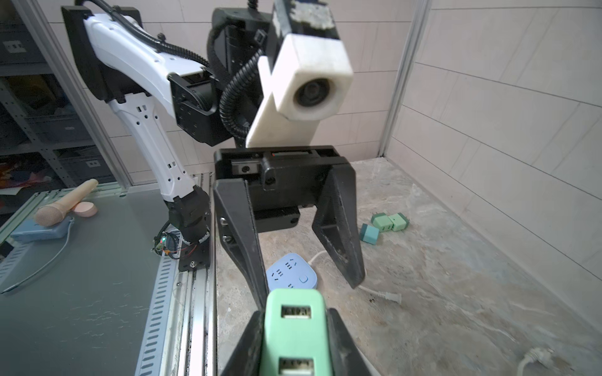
Estimate the depth separation of the surface at x=54, y=26 relative to the surface at x=313, y=328. Report lengths in centimeters. Number only. 41.3
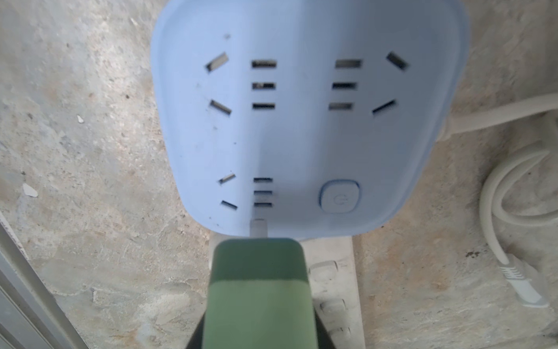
Estimate the depth separation of the surface at x=134, y=147 relative to the surface at x=336, y=57. Report lengths in centimeters. Number only. 4.4
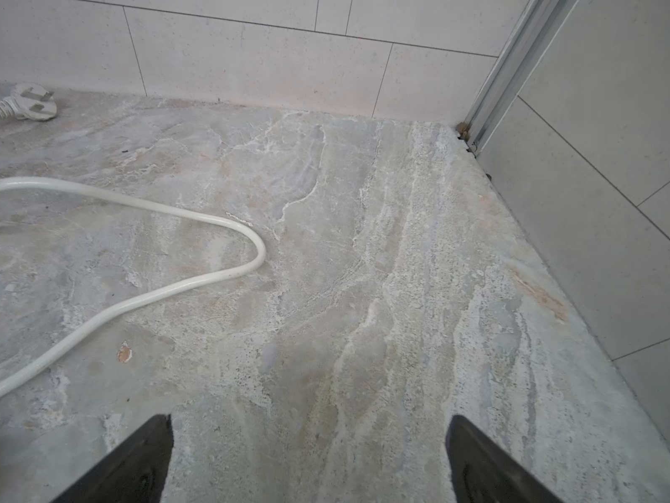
Estimate the depth separation of the surface at x=105, y=168 relative to the surface at x=637, y=451. Report lengths in centimeters. Number only. 5.5
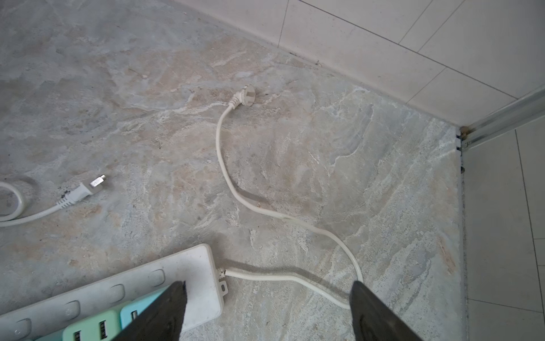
Estimate the depth separation of the surface at x=376, y=202 relative to the surface at x=343, y=294. Report lengths in centimeters. Number only. 5.4
